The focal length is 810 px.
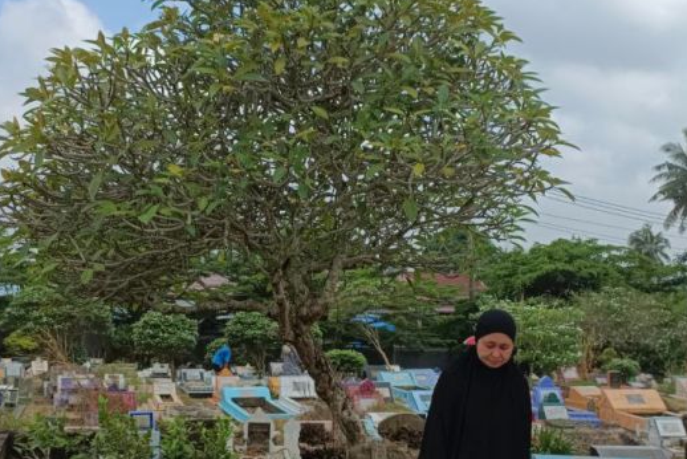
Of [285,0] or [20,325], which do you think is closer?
[285,0]

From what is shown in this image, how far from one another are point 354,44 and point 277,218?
4.65 ft

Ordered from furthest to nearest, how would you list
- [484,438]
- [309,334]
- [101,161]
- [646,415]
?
[646,415]
[309,334]
[101,161]
[484,438]

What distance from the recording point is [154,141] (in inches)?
209

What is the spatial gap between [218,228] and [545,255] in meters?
24.8

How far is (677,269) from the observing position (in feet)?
103

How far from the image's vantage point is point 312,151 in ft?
18.0

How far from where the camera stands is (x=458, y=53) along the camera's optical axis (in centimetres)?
596

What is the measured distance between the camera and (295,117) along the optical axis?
5.60 meters

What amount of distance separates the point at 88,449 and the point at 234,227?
2.58 metres

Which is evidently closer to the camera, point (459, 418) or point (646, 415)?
point (459, 418)

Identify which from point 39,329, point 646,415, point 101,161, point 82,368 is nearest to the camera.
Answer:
point 101,161

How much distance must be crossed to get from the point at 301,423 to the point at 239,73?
13.9 feet

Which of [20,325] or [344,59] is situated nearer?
[344,59]

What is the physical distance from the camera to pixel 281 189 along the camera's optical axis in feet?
18.9

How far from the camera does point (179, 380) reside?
1827 cm

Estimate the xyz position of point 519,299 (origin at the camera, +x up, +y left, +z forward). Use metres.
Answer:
(-2.35, -5.85, 27.44)

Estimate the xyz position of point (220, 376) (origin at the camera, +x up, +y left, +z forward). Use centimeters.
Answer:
(-324, 272, 1764)

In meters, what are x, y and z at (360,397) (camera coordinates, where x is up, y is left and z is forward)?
(-3.15, -0.30, 15.09)

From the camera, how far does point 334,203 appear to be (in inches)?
229

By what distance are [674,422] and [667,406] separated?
482 centimetres

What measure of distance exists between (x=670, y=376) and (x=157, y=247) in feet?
61.1

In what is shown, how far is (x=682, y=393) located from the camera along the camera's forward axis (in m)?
18.8
